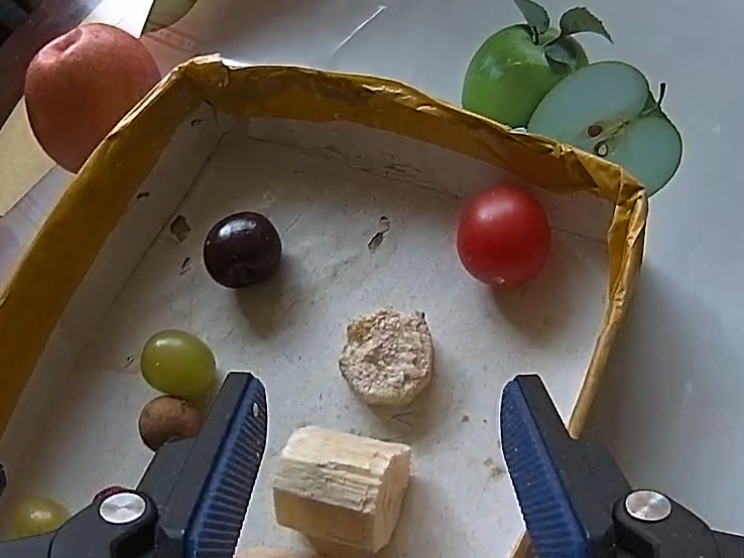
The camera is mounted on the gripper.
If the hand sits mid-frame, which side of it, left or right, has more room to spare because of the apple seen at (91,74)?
right

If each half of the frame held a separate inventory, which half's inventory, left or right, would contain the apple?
left

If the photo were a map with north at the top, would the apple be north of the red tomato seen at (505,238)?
yes

